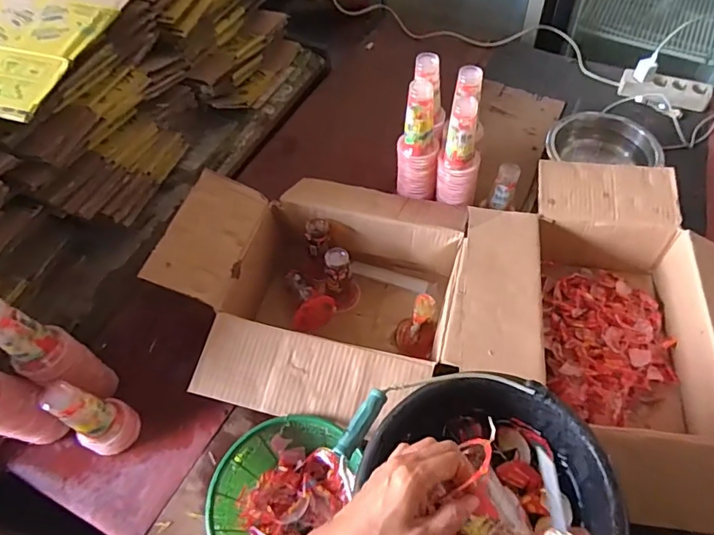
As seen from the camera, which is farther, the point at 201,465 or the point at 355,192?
the point at 355,192

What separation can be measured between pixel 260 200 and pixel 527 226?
0.45m

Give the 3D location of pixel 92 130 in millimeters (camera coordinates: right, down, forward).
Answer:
(-422, -220, 819)

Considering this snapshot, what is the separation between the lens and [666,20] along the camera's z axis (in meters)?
1.29

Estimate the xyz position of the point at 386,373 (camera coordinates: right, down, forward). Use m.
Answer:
(0.043, 0.149, 0.692)

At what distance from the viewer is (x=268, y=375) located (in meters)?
0.71

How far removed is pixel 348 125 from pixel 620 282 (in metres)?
0.72

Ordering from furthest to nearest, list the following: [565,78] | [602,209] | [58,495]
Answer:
1. [565,78]
2. [602,209]
3. [58,495]

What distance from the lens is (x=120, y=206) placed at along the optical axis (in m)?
0.91

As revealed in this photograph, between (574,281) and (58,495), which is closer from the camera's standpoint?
(58,495)

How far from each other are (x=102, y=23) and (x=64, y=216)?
12.18 inches

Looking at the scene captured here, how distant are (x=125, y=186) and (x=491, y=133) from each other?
77.6 centimetres

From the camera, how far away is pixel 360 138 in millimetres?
1235

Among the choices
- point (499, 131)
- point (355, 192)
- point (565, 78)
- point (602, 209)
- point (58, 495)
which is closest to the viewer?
point (58, 495)

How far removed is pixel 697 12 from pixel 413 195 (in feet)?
3.28

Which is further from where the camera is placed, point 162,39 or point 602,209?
point 162,39

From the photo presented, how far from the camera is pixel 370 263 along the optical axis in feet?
3.01

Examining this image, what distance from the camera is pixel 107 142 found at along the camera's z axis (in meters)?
0.86

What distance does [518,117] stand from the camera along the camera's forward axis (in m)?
1.14

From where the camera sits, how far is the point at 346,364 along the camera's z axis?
0.69 meters

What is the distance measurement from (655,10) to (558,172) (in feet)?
2.79

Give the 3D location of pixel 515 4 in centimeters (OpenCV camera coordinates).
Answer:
(43.3, -71.4, 131.2)

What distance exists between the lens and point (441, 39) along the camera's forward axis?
1299 millimetres
